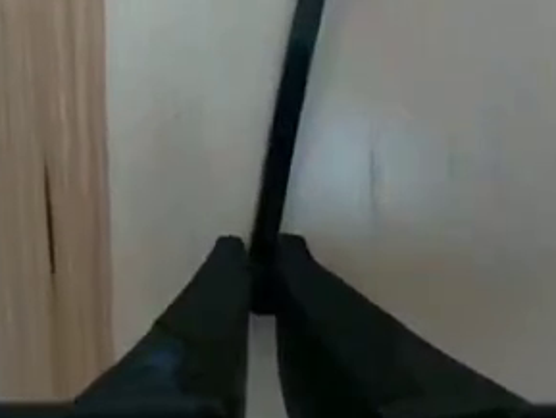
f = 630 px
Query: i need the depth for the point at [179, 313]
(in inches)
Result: 3.1 inches
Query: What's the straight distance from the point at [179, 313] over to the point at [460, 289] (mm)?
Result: 63 millimetres
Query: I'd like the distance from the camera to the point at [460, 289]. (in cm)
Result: 12.1 centimetres
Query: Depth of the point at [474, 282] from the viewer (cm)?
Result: 12.1 centimetres
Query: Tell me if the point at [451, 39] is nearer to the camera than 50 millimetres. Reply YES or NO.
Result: NO
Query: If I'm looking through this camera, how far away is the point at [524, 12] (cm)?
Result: 11.9 centimetres
